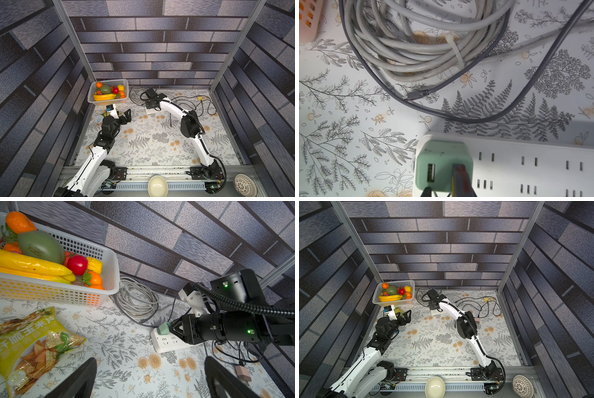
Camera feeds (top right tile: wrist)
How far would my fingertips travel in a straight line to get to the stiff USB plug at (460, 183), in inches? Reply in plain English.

From the fingertips, the distance to the stiff USB plug at (460, 183) comes to 0.9 in.

